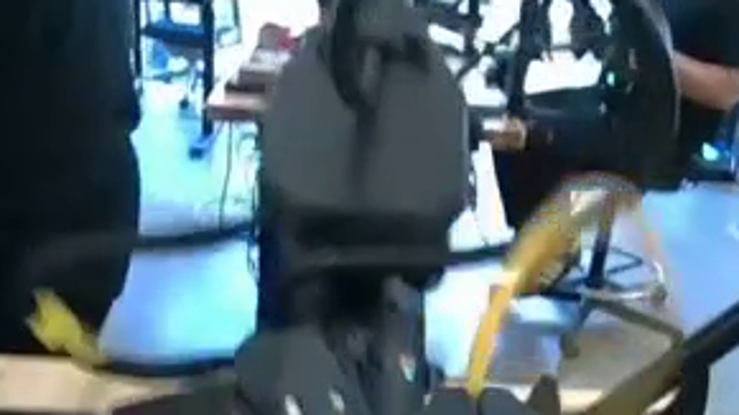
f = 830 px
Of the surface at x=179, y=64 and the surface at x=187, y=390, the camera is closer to the surface at x=187, y=390.
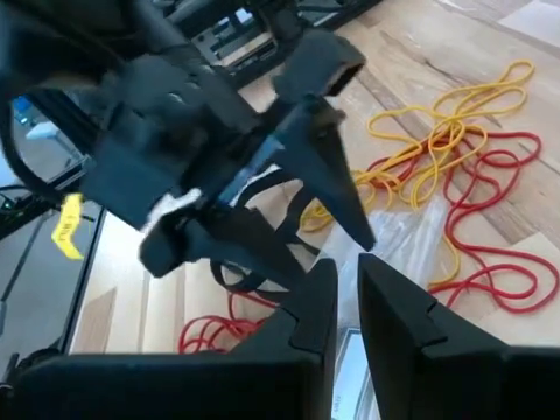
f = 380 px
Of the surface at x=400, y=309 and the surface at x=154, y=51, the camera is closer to the surface at x=400, y=309.
